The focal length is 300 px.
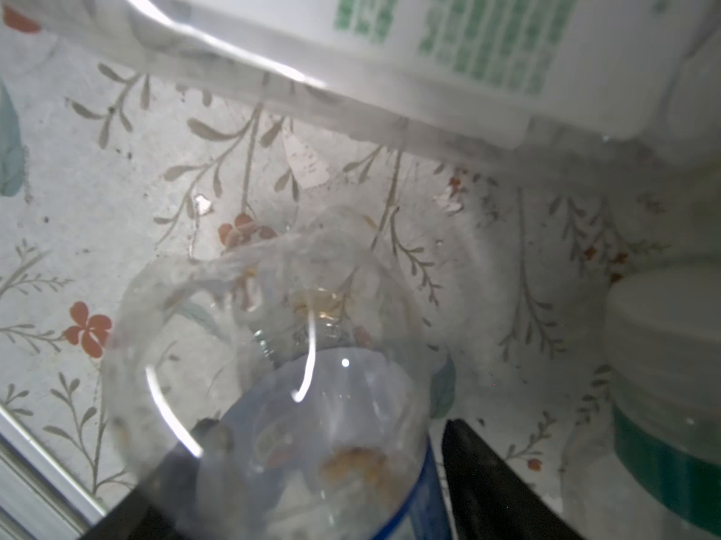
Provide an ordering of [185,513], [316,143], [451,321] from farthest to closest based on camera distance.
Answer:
[451,321]
[316,143]
[185,513]

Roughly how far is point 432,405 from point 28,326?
14.6 cm

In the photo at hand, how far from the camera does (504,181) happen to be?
0.302 feet

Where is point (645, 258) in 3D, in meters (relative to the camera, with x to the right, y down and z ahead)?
(0.087, -0.004, 0.103)

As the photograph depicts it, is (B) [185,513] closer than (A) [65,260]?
Yes

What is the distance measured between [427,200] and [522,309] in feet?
0.16

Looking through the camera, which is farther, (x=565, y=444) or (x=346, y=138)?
(x=565, y=444)

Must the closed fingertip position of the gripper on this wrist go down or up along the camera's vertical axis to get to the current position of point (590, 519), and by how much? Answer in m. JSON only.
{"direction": "down", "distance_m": 0.049}

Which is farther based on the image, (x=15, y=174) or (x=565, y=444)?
(x=565, y=444)

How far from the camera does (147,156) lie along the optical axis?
82 mm

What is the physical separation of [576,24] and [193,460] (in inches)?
4.20

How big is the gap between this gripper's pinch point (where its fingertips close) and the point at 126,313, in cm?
7.7

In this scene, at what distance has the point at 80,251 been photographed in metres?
0.09

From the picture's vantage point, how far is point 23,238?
0.283ft

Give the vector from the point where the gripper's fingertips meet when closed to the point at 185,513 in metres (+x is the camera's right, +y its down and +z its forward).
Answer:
(-0.027, 0.000, -0.032)

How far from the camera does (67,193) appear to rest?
8.3cm

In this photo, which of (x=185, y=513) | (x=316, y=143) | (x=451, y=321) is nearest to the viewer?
(x=185, y=513)

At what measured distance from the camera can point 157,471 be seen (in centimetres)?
6.7

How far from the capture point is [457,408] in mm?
117

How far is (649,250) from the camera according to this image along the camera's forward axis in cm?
10.2

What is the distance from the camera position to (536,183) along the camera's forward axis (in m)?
0.09

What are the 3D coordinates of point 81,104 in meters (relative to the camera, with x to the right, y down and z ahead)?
(-0.078, -0.043, 0.077)

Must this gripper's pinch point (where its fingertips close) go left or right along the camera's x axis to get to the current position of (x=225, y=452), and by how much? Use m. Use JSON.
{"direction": "left", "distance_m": 0.022}

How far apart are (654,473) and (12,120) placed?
0.638 ft

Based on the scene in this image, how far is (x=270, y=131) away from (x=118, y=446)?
129 millimetres

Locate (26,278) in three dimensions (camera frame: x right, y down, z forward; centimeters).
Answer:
(-11.1, 0.3, 9.0)
